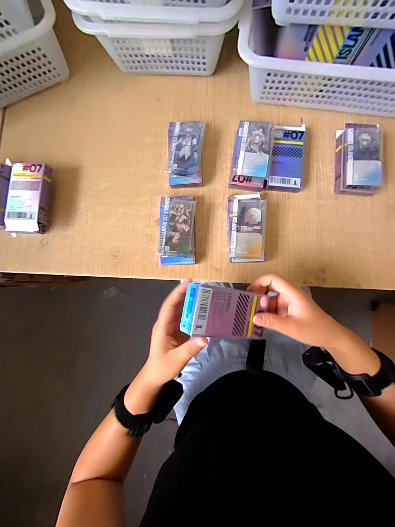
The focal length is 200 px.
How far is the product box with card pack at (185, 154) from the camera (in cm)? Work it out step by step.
Opposite edges: (186, 121), (183, 187)
Real size ≈ 12.2 cm
Size in the image = sqrt((186 - 183)^2 + (187 - 121)^2) = 66 px
Distance from the camera = focal length * real size / size in the image = 200 * 12.2 / 66 = 37.0 cm
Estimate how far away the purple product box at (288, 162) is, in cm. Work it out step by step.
Opposite edges: (289, 126), (284, 191)
Real size ≈ 11.9 cm
Size in the image = sqrt((289 - 284)^2 + (191 - 126)^2) = 65 px
Distance from the camera = focal length * real size / size in the image = 200 * 11.9 / 65 = 36.6 cm
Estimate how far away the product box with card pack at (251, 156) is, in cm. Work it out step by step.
Opposite edges: (257, 121), (247, 189)
Real size ≈ 12.6 cm
Size in the image = sqrt((257 - 247)^2 + (189 - 121)^2) = 69 px
Distance from the camera = focal length * real size / size in the image = 200 * 12.6 / 69 = 36.5 cm
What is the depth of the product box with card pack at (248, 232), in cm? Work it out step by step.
Opposite edges: (246, 194), (248, 262)
Real size ≈ 12.1 cm
Size in the image = sqrt((248 - 246)^2 + (262 - 194)^2) = 68 px
Distance from the camera = focal length * real size / size in the image = 200 * 12.1 / 68 = 35.6 cm
